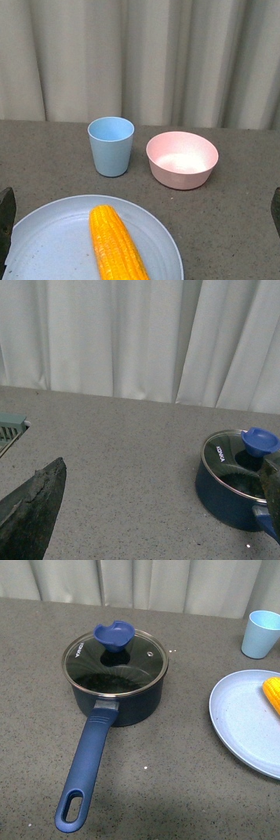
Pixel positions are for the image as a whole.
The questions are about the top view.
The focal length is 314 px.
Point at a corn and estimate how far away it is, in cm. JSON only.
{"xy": [120, 258], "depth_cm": 34.4}
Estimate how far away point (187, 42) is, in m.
0.644
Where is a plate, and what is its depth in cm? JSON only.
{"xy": [49, 263], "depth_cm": 39.2}
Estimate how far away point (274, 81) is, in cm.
63.2
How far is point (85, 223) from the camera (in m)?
0.444
